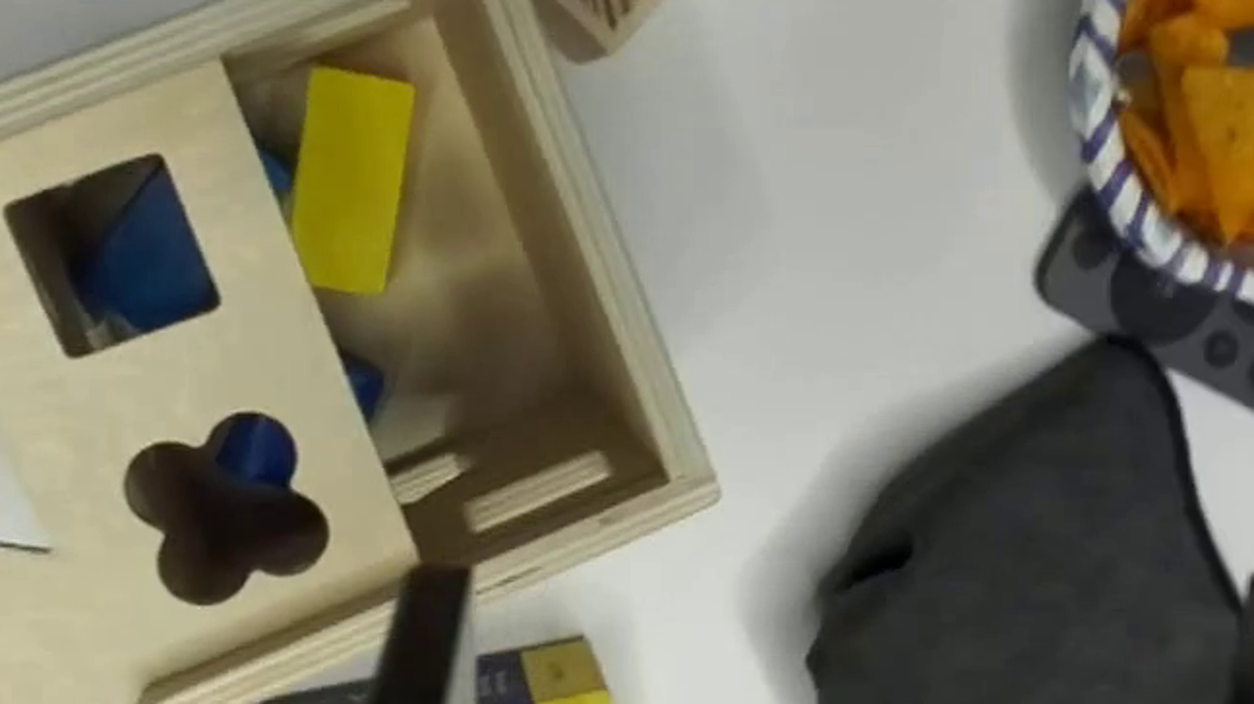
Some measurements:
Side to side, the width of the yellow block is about 3.1 cm.
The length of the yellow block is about 6.0 cm.
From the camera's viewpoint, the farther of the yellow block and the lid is the yellow block.
